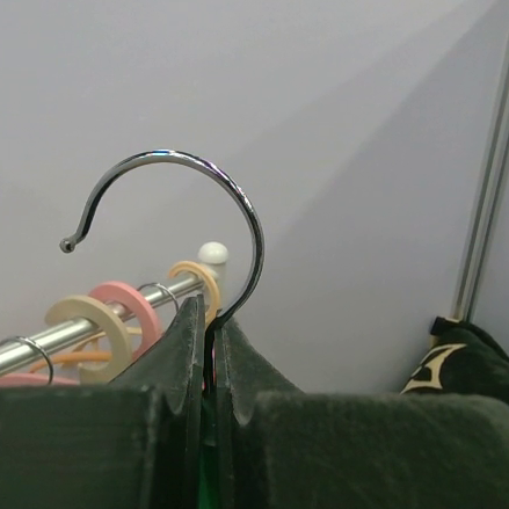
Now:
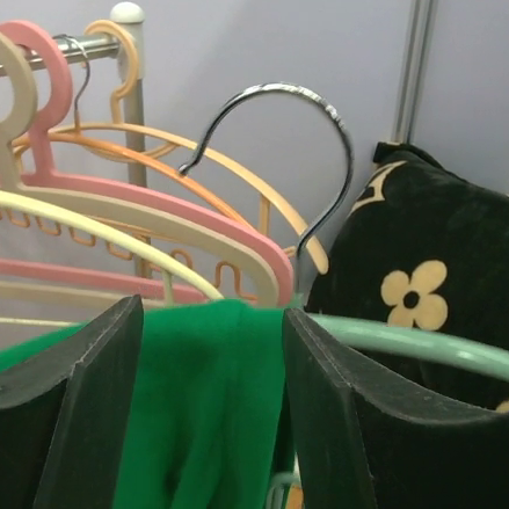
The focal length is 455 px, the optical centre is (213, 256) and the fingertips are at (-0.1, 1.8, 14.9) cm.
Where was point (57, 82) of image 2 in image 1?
[146, 331]
